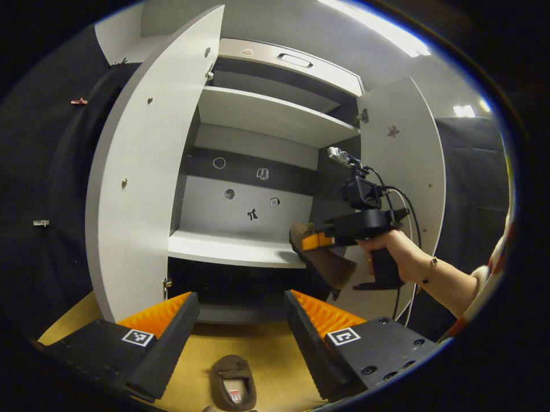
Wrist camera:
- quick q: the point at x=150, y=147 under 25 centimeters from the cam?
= yes
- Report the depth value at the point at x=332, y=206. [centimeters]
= 61.3
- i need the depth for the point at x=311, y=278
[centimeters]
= 59.8
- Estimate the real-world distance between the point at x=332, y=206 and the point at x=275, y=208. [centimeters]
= 21.7
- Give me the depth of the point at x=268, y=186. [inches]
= 27.2
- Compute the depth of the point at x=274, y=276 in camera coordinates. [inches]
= 27.6
